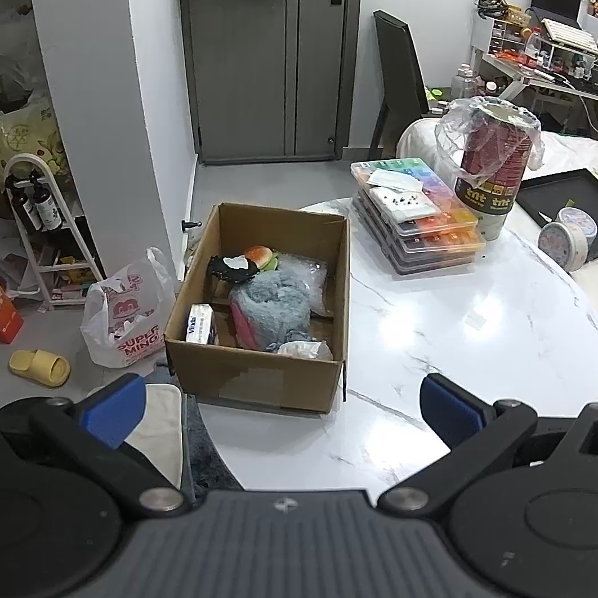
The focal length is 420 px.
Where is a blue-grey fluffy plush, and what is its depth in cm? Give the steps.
Pixel: (275, 303)
Endpoints: (248, 321), (307, 289)
Apparent size = √((307 - 248)² + (321 - 289)²) = 67 px
True size ≈ 7.1 cm
Distance from the camera = focal length · true size / apparent size = 420 · 7.1 / 67 = 44.5 cm
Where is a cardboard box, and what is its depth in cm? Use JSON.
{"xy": [224, 372], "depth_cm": 36.2}
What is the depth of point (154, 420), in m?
1.089
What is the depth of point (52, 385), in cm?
115.3
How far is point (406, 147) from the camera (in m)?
1.498
